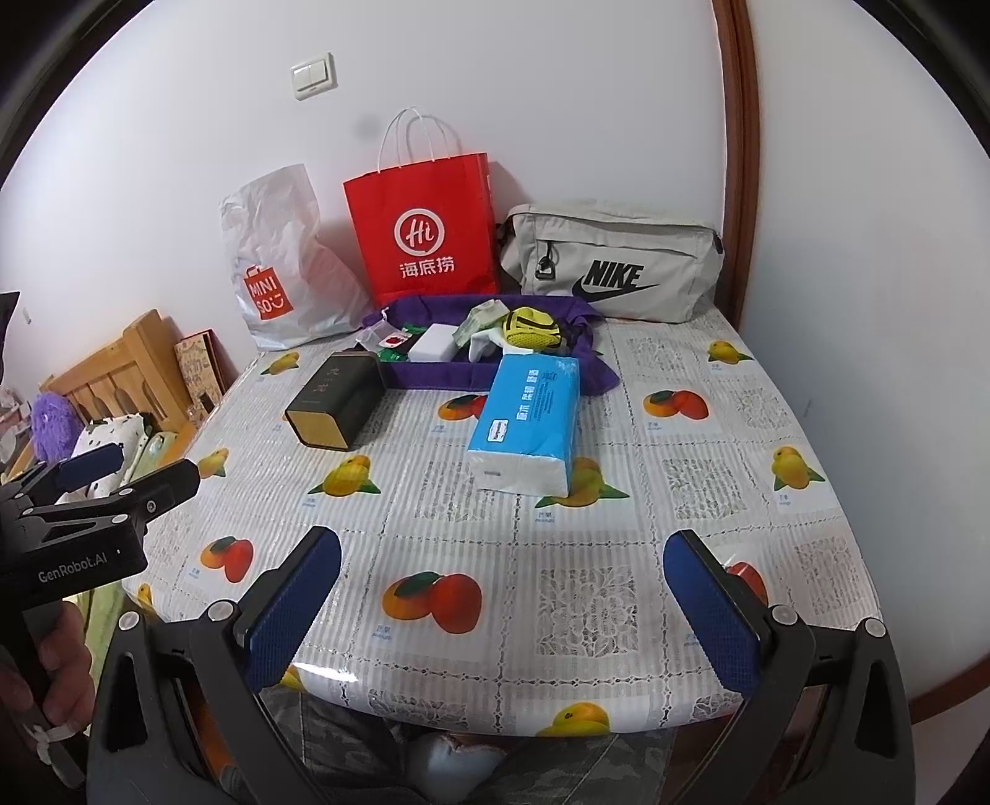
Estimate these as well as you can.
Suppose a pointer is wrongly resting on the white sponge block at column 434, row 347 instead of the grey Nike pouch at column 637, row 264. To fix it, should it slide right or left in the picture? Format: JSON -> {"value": "right"}
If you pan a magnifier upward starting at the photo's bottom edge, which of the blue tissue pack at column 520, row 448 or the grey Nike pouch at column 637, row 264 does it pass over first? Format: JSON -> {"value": "the blue tissue pack"}
